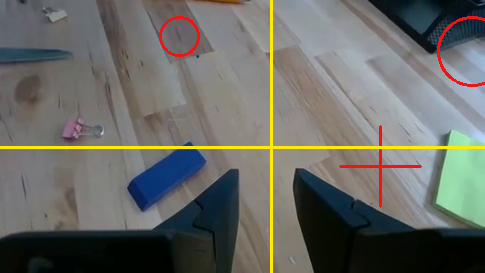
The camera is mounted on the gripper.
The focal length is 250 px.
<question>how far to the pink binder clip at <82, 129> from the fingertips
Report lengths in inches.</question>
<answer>5.9</answer>
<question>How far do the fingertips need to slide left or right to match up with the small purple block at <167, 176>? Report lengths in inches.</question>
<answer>left: 2.5</answer>
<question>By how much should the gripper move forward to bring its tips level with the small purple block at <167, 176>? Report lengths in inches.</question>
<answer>1.7</answer>
